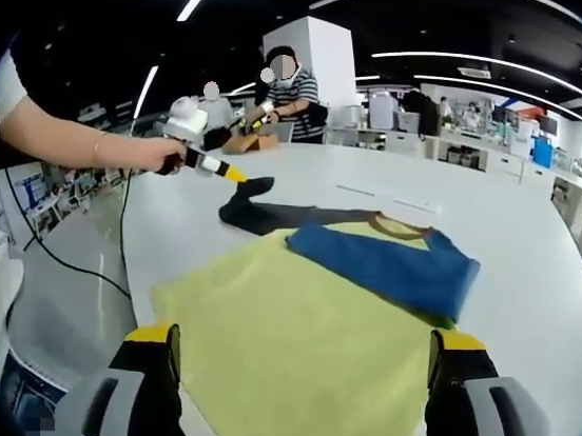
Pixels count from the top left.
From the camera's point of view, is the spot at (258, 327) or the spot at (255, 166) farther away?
The spot at (255, 166).
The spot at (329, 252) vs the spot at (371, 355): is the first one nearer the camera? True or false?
False.
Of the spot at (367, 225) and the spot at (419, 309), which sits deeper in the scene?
The spot at (367, 225).
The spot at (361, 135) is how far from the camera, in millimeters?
2768 mm.
